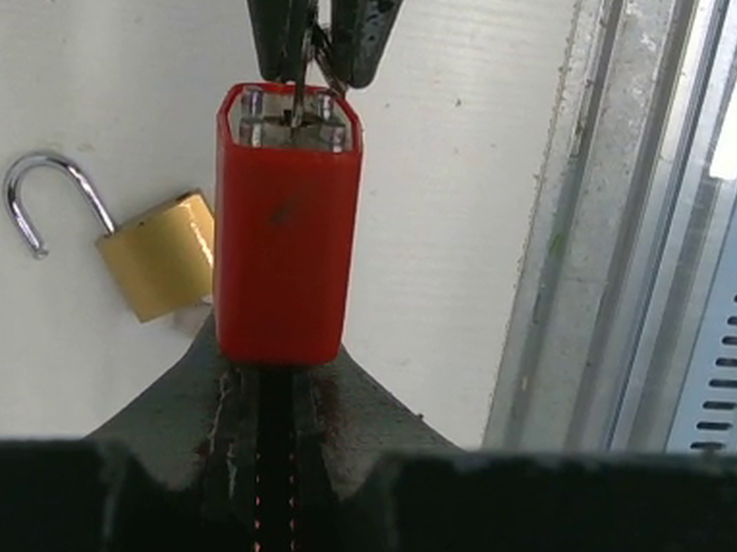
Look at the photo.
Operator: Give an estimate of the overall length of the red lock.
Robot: 1.5 in
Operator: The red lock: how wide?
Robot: 0.7 in
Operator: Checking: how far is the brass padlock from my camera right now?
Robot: 12.0 in
